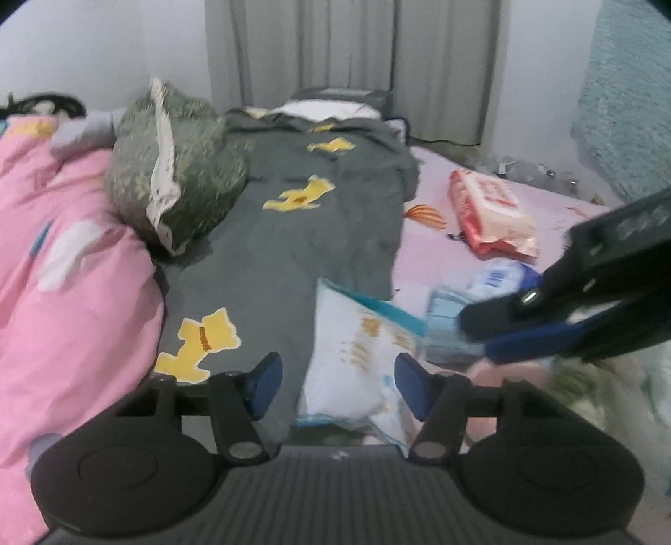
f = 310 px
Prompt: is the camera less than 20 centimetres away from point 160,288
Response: No

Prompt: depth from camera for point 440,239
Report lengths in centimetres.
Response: 41.5 centimetres

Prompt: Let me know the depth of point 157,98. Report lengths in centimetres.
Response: 49.0 centimetres

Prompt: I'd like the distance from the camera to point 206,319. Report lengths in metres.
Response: 0.242 metres

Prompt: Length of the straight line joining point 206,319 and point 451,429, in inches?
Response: 8.8 inches

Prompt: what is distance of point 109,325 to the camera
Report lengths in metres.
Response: 0.202 metres

